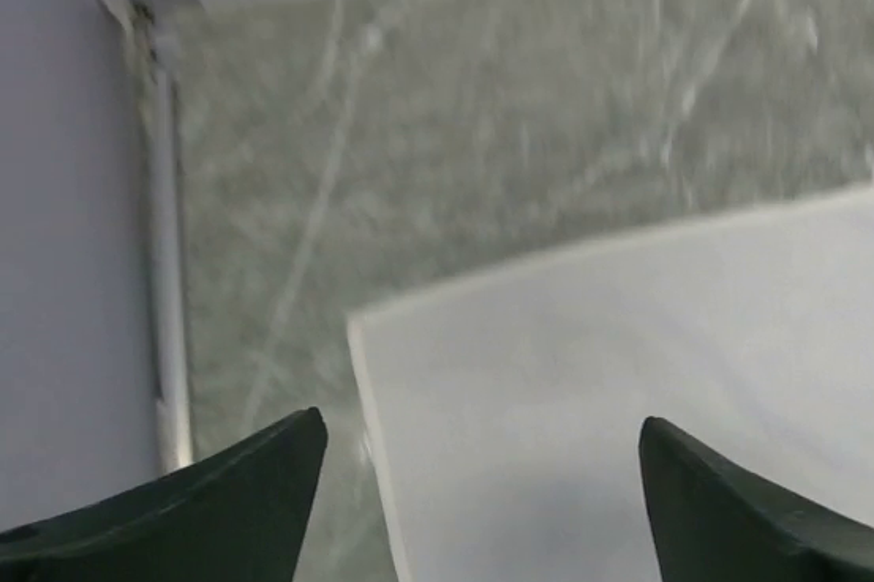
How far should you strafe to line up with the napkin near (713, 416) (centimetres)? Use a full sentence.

Compared with the fingertips, the napkin near (713, 416) sits off to the side by 13.6 centimetres to the right.

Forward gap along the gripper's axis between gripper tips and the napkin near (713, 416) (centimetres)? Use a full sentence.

Counting only the direction the gripper points, the napkin near (713, 416) is ahead of the jaw tips by 13.8 centimetres.

